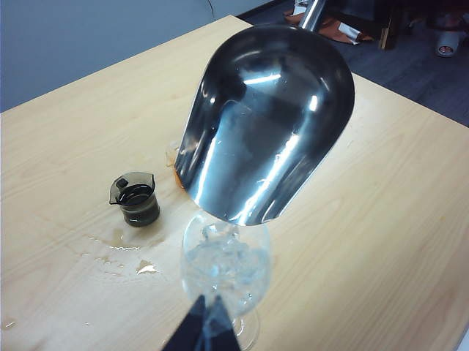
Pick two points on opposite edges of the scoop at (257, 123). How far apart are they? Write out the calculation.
True size ~ 16.4 cm
Opposite edges: (201, 207), (317, 34)
Size in the image = sqrt((317 - 201)**2 + (207 - 34)**2) = 208 px
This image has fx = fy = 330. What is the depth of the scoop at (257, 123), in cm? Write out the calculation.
Distance from the camera = focal length * true size / size in the image = 330 * 16.4 / 208 = 26.0 cm
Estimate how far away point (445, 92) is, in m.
2.042
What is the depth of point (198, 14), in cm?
228.5
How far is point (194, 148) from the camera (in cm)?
26.1
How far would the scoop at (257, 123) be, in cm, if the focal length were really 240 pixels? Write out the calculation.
Distance from the camera = focal length * true size / size in the image = 240 * 16.4 / 208 = 18.9 cm
